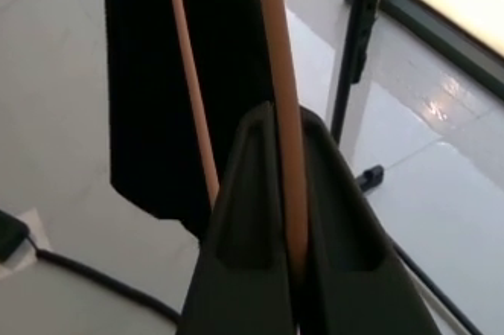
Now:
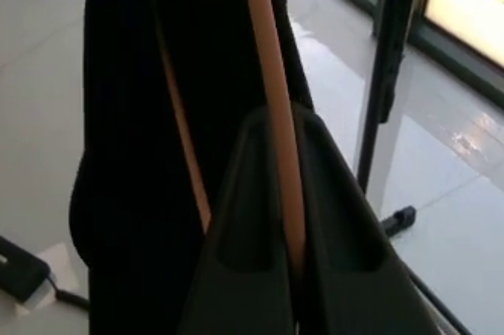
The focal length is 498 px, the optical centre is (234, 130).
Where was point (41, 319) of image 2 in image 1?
[23, 278]
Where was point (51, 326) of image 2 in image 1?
[33, 286]
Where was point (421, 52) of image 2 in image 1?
[390, 17]
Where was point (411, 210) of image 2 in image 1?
[380, 169]
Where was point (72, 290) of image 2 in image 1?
[51, 249]
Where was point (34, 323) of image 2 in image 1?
[16, 282]
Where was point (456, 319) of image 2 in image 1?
[419, 268]
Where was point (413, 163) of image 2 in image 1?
[383, 125]
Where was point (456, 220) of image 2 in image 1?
[421, 178]
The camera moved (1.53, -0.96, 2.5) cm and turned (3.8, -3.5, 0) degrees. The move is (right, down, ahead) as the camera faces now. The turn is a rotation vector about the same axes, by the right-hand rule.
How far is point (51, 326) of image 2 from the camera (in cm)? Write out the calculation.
In image 1: (33, 286)
Lens distortion: small
Corrected for the turn = (33, 286) rotated by (-3.8, 3.5, 0) degrees = (63, 319)
Disparity in x = 63 - 51 = 12 px
Pixels from centre = 63 - 234 = -171 px
Depth = (focal length × move right - pixels from centre × move ahead) / disparity = (498 × 1.53 - (-171) × 2.5) / 12 = (761.94 - (-427.5)) / 12 = 1189.44 / 12 = 99.1 cm
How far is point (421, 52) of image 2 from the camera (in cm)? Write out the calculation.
In image 1: (390, 17)
Lens distortion: small
Corrected for the turn = (390, 17) rotated by (-3.8, 3.5, 0) degrees = (422, 49)
Disparity in y = 49 - 52 = -3 px, too small to triangulate
Estimated depth ≈ 127.9 cm
